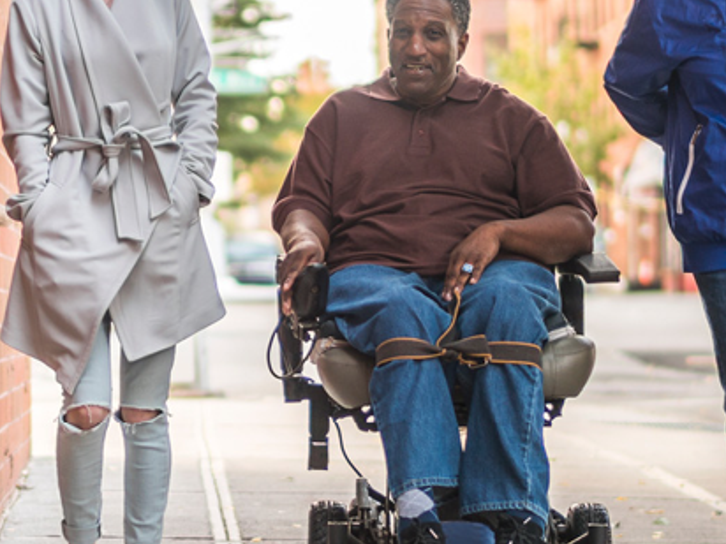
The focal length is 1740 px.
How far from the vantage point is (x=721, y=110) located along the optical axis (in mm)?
4741

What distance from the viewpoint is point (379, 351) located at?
4.40 metres

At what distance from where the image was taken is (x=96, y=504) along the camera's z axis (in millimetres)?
4652

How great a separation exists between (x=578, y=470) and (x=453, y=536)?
3.99m

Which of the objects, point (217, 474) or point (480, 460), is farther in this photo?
point (217, 474)

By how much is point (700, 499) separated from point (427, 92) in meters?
3.08

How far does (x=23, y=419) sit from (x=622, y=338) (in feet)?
44.2

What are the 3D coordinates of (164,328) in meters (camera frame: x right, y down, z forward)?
(-0.52, 0.15, 4.56)

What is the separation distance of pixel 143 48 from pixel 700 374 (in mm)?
11314

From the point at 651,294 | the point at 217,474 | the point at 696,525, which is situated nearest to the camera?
the point at 696,525

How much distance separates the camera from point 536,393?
4373 millimetres

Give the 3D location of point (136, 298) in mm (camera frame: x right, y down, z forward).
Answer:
(-586, 68, 4537)

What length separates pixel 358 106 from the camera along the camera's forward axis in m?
5.05

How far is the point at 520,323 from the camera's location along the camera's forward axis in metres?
4.39

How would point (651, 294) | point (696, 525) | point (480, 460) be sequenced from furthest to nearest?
point (651, 294), point (696, 525), point (480, 460)

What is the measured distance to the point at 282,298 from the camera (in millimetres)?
4569

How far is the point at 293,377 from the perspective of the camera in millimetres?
4706

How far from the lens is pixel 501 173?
16.2ft

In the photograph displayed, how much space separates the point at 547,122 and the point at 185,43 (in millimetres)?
1044

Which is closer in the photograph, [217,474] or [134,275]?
[134,275]

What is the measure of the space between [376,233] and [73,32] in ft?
3.27

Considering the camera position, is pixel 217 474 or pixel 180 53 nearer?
pixel 180 53

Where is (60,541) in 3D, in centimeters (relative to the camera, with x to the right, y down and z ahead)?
(-99, 89, 580)
